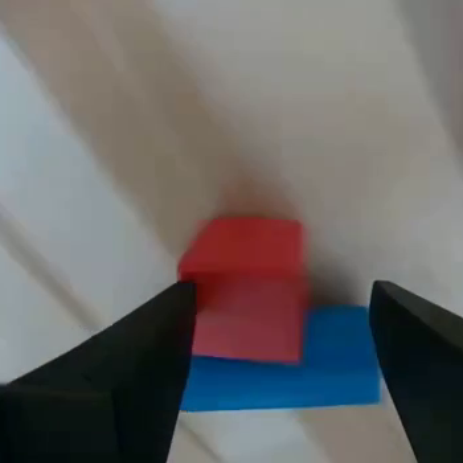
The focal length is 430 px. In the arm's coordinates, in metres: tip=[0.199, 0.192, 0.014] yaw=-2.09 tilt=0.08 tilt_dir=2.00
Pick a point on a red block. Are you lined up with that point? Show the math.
Red block: at (242, 285)
Going straight down, the gripper lands at: (287, 299)
Error right in the picture ~ -0.011 m
Error up in the picture ~ 0.007 m
Picture right, in the arm's axes = (cos(yaw), sin(yaw)) = (cos(-2.09), sin(-2.09)) = (-0.496, -0.868)
Picture up, in the arm's axes = (-sin(yaw), cos(yaw)) = (0.868, -0.496)
Move = error right * picture right + error up * picture up = -0.011 * (-0.496, -0.868) + 0.007 * (0.868, -0.496) = (0.012, 0.006) m
Target = tip + move = (0.199, 0.192) + (0.012, 0.006) = (0.211, 0.198) m
Length of the move = sqrt(0.012**2 + 0.006**2) = 0.013 m
Lined up (within 0.02 m)? 0.013 < 0.02, so yes
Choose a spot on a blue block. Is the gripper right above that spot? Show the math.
Blue block: at (326, 364)
Going straight down, the gripper lands at: (287, 299)
Error right in the picture ~ 0.011 m
Error up in the picture ~ -0.019 m
Picture right, in the arm's axes = (cos(yaw), sin(yaw)) = (cos(-2.09), sin(-2.09)) = (-0.496, -0.868)
Picture up, in the arm's axes = (-sin(yaw), cos(yaw)) = (0.868, -0.496)
Move = error right * picture right + error up * picture up = 0.011 * (-0.496, -0.868) + (-0.019) * (0.868, -0.496) = (-0.022, 0.000) m
Target = tip + move = (0.199, 0.192) + (-0.022, 0.000) = (0.177, 0.192) m
Length of the move = sqrt((-0.022)**2 + 0.000**2) = 0.022 m
Lined up (within 0.02 m)? 0.022 >= 0.02, so no
